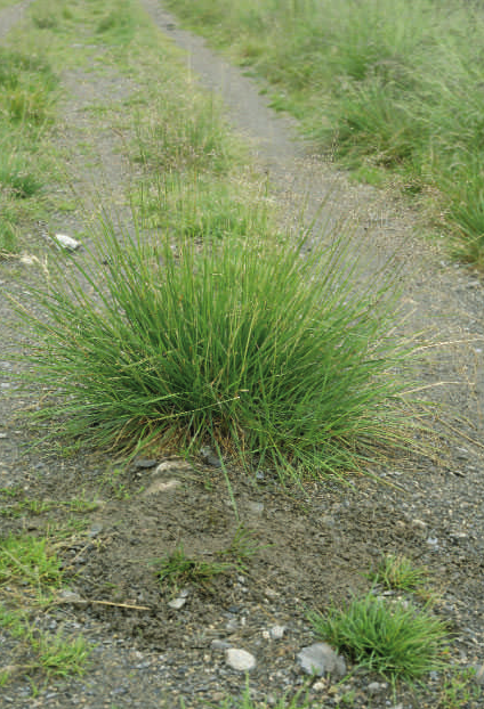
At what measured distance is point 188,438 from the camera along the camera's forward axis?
2.84 meters

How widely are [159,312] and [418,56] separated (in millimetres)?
5448

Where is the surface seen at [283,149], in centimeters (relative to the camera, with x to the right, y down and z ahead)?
(44, -218, 726)

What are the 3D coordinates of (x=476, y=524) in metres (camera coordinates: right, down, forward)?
(0.92, 0.67, 2.67)

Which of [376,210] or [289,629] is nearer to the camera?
[289,629]

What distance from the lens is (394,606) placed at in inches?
85.4

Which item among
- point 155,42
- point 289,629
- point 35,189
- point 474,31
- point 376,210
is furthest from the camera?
point 155,42

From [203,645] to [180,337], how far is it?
1.19 meters

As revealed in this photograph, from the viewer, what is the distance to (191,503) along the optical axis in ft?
8.26

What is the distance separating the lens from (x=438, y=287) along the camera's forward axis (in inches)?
186

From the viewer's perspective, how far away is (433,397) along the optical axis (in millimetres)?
3616

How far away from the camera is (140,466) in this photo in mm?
2709

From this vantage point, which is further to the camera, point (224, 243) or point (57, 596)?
point (224, 243)

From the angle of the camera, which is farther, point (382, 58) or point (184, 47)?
point (184, 47)

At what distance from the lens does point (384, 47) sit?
24.8 ft

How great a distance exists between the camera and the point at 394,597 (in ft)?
7.35

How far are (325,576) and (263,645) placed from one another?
0.35 metres

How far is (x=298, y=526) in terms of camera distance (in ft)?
8.23

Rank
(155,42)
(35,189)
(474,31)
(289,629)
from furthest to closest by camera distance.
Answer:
(155,42) > (474,31) > (35,189) > (289,629)

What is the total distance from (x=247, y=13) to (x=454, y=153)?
825 cm

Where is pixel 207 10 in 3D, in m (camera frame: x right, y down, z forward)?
(-0.74, -7.31, 14.52)

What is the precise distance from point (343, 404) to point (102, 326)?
1.09 metres

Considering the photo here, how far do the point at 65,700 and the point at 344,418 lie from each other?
60.3 inches
